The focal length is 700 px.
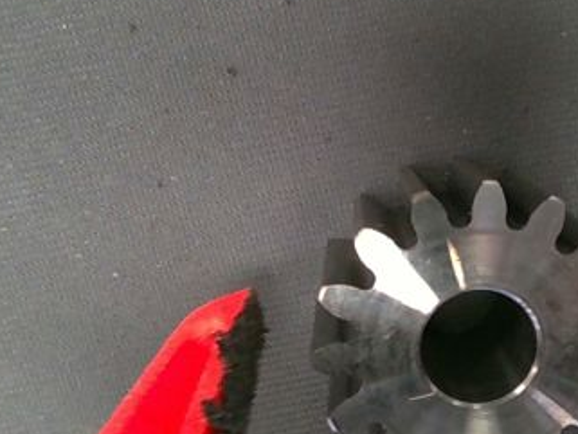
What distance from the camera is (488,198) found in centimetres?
8.3

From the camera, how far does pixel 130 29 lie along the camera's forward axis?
105 millimetres

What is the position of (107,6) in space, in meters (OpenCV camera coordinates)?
(-0.026, -0.031, 0.104)

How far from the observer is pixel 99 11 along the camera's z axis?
104 mm

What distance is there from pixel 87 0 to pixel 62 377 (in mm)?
57

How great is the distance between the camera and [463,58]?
10.2 cm

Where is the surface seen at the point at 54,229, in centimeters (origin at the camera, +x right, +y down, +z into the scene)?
(-3.4, 0.2, 11.1)

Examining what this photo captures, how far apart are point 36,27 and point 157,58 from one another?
1.8 centimetres

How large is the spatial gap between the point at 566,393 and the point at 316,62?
0.187 ft

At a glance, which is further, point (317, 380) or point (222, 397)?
point (317, 380)

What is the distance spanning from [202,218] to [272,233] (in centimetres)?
1.1

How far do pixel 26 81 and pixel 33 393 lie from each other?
0.155ft

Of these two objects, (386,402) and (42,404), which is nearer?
(386,402)

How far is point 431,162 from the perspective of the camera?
0.105 meters

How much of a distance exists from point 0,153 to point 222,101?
1.31 inches

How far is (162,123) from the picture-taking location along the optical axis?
0.107 meters

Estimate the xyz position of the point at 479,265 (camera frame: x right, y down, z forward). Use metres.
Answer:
(0.023, 0.006, 0.082)

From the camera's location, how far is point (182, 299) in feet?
0.367

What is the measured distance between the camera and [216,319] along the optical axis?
9.6 cm

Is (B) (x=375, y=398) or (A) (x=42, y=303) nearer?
(B) (x=375, y=398)

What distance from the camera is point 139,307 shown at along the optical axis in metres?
0.113
